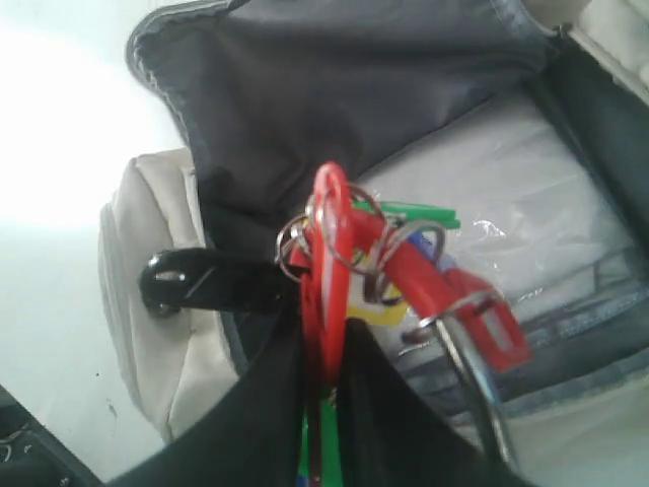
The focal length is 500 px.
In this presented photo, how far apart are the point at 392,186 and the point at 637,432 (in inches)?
8.90

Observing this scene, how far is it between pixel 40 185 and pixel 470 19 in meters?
0.680

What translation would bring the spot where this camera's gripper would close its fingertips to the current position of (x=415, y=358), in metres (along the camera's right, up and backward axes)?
(0.062, -0.061, -0.218)

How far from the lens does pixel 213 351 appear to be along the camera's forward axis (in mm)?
321

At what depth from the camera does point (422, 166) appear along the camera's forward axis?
39.3 cm

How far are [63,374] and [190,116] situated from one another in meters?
0.441

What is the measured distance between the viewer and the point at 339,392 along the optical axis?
0.083m

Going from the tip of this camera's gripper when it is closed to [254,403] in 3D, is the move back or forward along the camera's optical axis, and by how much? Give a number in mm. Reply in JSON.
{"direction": "back", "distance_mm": 42}

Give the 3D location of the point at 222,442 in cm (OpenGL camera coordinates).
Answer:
(-1.3, -3.0, -6.7)

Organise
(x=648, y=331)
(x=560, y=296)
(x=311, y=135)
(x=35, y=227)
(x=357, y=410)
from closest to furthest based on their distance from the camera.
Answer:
1. (x=357, y=410)
2. (x=648, y=331)
3. (x=560, y=296)
4. (x=311, y=135)
5. (x=35, y=227)

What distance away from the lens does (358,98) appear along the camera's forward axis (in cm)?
41.0

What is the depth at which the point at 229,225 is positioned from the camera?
0.377 meters

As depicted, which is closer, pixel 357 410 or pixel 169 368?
pixel 357 410

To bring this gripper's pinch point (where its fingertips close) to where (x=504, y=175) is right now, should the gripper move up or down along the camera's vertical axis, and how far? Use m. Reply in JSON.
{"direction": "up", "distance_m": 0.065}

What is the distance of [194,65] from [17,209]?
517mm

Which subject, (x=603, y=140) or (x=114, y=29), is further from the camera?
(x=114, y=29)

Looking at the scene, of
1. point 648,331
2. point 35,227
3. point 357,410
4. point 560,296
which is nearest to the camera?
point 357,410

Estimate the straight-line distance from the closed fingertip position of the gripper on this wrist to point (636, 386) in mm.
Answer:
215

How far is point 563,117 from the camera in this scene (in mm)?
360

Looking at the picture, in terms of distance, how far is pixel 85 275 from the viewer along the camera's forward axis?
65.9 cm

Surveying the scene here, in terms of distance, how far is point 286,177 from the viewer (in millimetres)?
425

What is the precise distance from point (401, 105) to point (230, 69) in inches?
6.23

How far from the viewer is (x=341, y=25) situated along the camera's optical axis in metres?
0.374

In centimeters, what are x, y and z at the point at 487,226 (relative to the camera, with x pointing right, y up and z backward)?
(11.7, -0.4, -35.8)

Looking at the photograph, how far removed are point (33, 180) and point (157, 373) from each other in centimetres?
57.3

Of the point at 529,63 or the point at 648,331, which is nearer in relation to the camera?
the point at 648,331

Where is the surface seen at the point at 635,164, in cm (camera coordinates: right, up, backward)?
(19.2, 3.5, -31.0)
